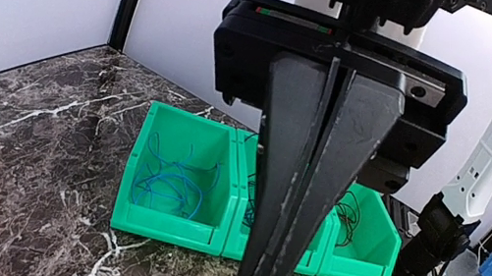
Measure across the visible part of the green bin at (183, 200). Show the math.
Real span: about 12.1 cm
Opposite edges: (127, 162), (239, 195)
Span in the image = sqrt((239 - 127)^2 + (195 - 162)^2) = 117 px
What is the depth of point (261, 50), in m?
0.116
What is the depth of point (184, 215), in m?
0.400
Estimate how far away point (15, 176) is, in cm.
33.9
